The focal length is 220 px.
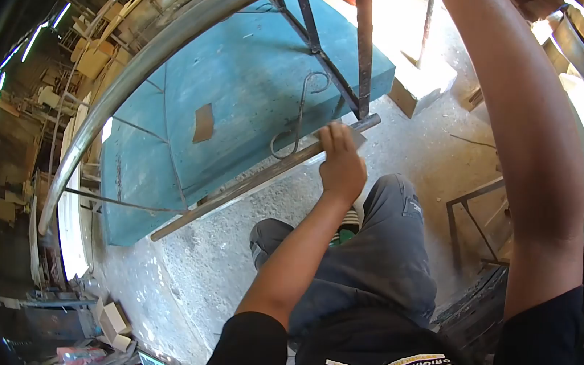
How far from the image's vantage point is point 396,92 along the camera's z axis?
3.323ft

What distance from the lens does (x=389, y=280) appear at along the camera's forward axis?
437 mm

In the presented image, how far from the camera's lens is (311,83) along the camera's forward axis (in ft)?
1.77

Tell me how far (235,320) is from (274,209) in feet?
2.92

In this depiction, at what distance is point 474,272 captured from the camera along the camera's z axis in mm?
768

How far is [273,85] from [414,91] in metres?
0.72

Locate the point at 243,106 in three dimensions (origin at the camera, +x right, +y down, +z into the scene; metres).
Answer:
(-0.131, -0.202, 0.568)

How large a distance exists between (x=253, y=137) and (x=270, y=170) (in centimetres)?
10.2

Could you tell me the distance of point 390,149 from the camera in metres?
1.05

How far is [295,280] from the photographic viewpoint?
0.34 m

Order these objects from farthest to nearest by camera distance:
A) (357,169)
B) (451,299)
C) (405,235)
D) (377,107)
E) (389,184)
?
(377,107) → (451,299) → (389,184) → (405,235) → (357,169)

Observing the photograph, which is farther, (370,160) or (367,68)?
(370,160)

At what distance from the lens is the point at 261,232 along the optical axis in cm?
66.7

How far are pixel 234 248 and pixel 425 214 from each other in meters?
1.03

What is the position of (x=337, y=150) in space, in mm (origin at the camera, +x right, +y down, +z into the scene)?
(93, -66, 451)

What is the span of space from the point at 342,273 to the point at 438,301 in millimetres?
748

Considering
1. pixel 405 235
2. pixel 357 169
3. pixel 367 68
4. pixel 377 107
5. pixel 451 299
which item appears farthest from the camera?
pixel 377 107

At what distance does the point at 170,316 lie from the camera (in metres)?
1.37

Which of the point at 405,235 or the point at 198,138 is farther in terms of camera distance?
the point at 198,138

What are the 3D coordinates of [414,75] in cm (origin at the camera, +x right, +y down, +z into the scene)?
(58.6, -52.2, 87.2)

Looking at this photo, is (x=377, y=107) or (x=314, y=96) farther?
(x=377, y=107)

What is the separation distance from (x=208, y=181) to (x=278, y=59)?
41.3 centimetres

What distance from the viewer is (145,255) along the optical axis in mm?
1572
